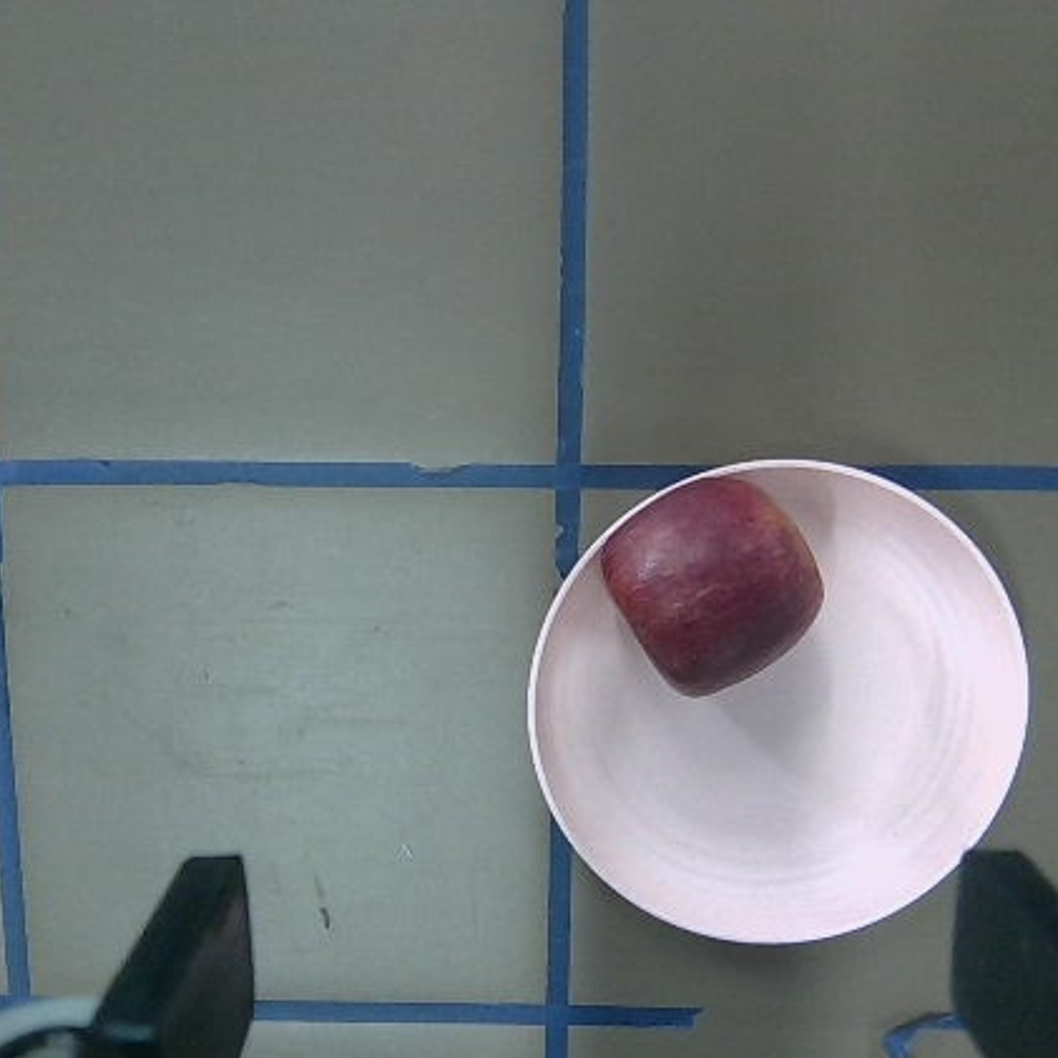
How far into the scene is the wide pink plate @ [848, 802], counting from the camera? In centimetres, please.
The camera is 49.2 cm from the wide pink plate @ [848, 802].

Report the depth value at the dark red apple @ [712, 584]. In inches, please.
15.9 in.

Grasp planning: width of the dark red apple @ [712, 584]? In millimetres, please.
69 mm wide.

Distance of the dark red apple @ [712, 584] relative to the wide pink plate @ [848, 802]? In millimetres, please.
146 mm or so.

